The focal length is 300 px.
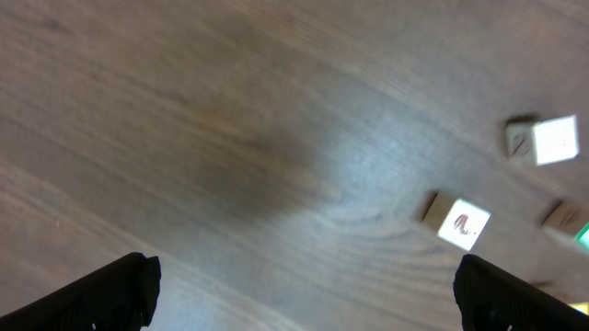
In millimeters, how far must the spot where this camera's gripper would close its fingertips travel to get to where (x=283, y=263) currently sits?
170

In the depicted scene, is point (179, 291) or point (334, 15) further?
point (179, 291)

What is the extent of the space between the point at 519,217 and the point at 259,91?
250mm

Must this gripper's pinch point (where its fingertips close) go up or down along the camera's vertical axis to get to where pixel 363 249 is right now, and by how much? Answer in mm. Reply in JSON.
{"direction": "down", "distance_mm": 39}

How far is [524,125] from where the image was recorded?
0.231 meters

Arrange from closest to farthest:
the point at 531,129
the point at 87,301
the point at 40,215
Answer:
the point at 87,301 → the point at 531,129 → the point at 40,215

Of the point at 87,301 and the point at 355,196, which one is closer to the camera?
the point at 87,301

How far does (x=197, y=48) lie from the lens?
0.773ft

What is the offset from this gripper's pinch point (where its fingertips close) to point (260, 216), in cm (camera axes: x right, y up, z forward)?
(-2.9, -0.9, 15.7)

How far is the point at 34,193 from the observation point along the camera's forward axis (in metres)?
0.244

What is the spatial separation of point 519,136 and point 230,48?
24.0cm

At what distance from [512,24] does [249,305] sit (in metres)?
0.323

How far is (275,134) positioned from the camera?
0.245m

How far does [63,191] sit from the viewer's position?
0.244m

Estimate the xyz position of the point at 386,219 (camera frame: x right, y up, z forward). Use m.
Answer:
(0.077, -0.046, 0.256)

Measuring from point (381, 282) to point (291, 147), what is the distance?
0.143 meters

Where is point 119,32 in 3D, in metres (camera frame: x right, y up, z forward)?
(-0.139, 0.105, 0.232)

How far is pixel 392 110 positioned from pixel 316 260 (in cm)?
14.2

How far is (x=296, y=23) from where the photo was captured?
0.236 meters

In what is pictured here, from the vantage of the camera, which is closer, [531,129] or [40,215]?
[531,129]

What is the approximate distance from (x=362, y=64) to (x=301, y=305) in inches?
8.33

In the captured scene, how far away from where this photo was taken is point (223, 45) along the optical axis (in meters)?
0.236

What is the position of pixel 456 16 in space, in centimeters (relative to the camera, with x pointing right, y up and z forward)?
(13.0, 12.1, 24.0)

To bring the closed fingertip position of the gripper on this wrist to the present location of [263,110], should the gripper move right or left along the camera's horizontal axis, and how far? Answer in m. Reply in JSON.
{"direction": "left", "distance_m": 0.025}

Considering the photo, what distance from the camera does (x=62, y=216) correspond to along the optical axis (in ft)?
0.809

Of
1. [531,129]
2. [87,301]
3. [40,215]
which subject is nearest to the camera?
[87,301]

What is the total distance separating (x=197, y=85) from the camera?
9.39 inches
